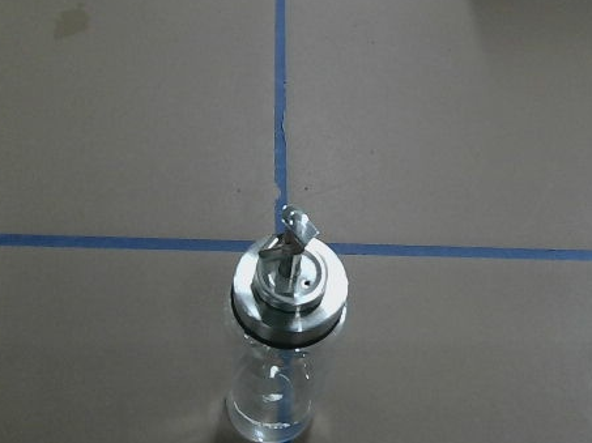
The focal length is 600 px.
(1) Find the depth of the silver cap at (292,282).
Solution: Roughly 10.4 in.
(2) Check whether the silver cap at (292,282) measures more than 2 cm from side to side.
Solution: Yes.
